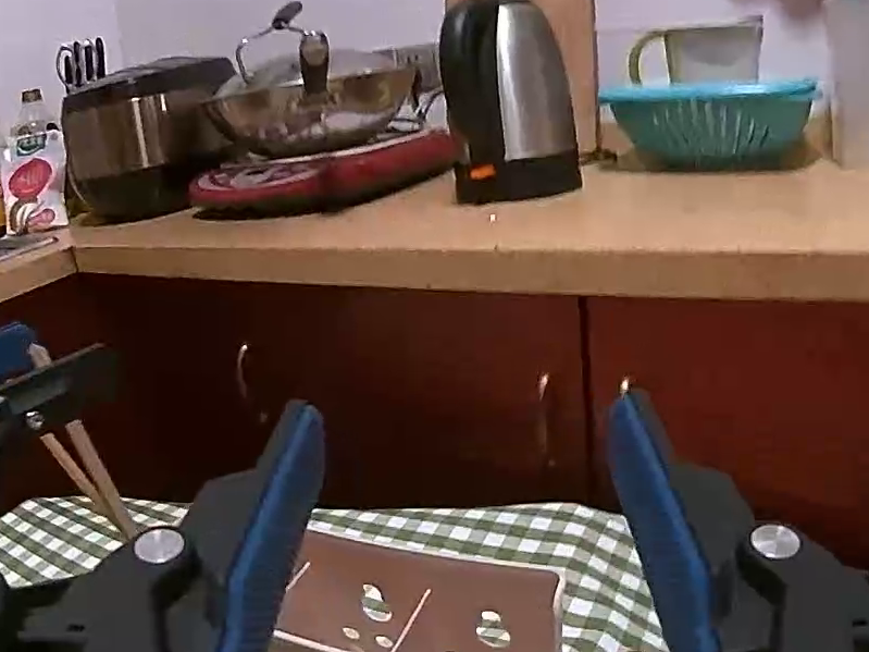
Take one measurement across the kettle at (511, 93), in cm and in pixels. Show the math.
Physical span: about 13.9 cm
Endpoints: (447, 103), (568, 86)
Span in the image = sqrt((568 - 447)^2 + (103 - 86)^2) = 122 px
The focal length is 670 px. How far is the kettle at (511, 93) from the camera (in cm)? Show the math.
Distance = focal length * physical span / span in the image = 670 * 13.9 / 122 = 76.3 cm
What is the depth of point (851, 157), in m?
0.719
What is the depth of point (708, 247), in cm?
48.4
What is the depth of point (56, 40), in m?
1.338
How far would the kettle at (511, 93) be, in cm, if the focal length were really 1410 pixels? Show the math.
Distance = focal length * physical span / span in the image = 1410 * 13.9 / 122 = 160.6 cm
